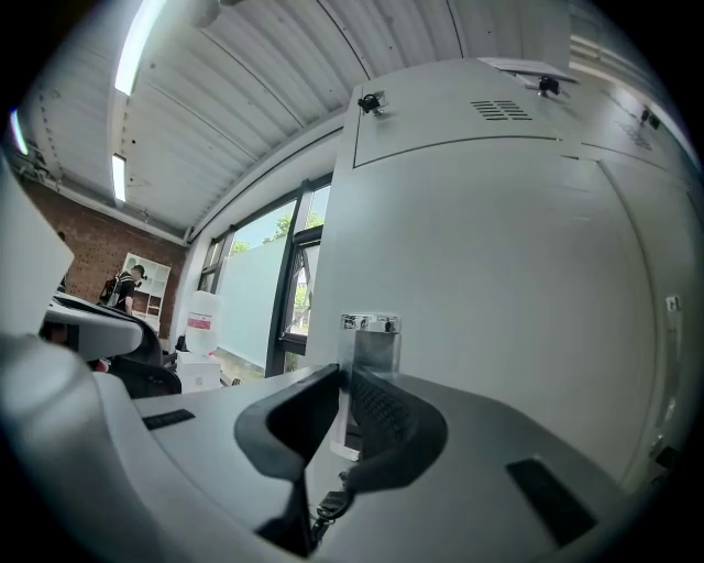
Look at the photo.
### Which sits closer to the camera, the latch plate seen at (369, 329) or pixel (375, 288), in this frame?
the latch plate seen at (369, 329)

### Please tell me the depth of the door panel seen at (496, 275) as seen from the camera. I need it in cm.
about 9.3cm

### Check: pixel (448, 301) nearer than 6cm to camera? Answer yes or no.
no

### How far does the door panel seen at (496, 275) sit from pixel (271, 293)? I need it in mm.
about 1573mm

